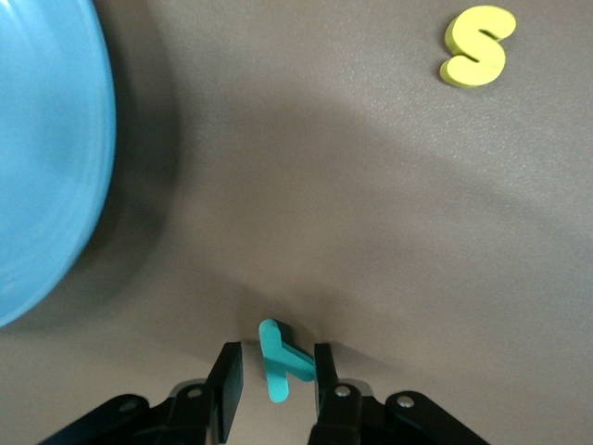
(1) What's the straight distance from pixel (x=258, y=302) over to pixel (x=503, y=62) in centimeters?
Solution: 12.9 cm
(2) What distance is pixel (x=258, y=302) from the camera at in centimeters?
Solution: 15.6 cm
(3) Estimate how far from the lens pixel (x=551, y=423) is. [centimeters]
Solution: 16.0 cm
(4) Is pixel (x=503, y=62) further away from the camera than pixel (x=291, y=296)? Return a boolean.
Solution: false
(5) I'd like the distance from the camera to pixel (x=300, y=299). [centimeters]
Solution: 15.4 cm
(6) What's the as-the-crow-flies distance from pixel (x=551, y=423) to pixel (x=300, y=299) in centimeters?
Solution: 12.6 cm
